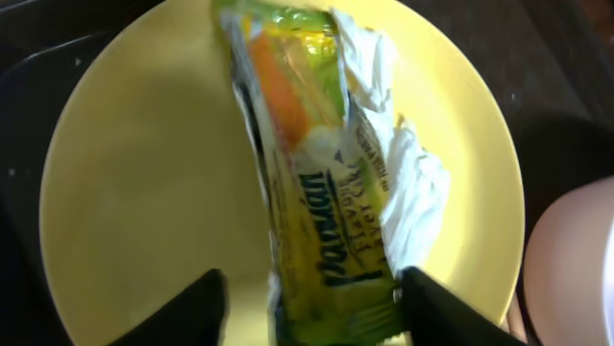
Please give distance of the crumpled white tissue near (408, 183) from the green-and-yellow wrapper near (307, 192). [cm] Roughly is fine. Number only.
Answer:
4
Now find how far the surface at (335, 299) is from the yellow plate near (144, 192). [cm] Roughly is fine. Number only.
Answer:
9
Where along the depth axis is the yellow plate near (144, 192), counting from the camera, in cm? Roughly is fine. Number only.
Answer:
13
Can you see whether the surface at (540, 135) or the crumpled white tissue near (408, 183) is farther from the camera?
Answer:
surface at (540, 135)
